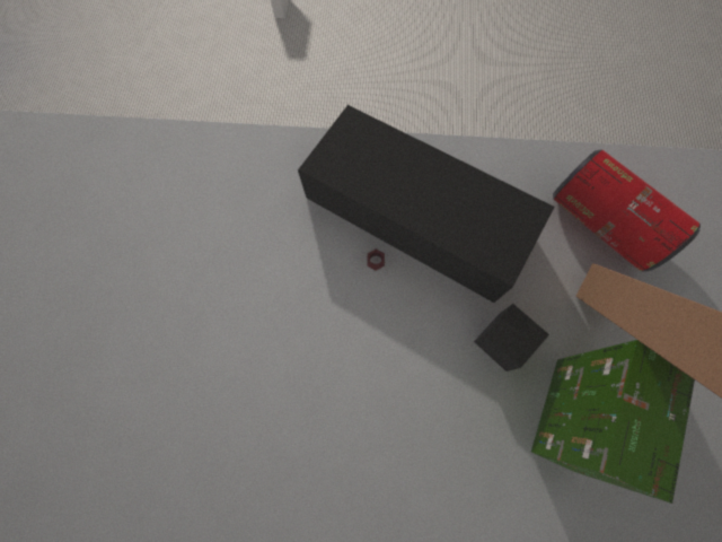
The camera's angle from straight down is 19 deg.
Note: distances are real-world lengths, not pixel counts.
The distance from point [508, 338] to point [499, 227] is 104 millimeters.
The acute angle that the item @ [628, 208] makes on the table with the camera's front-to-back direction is 38 deg.
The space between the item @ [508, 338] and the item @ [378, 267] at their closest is 121 millimeters.
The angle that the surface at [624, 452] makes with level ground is 0 deg.
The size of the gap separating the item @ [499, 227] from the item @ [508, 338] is 11 millimeters.
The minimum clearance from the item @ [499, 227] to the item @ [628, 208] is 32 millimeters.
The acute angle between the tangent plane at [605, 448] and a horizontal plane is 90 deg.
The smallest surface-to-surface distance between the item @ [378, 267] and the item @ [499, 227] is 15 millimeters.
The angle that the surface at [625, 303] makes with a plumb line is 0 deg.
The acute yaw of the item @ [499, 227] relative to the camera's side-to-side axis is 32 deg.
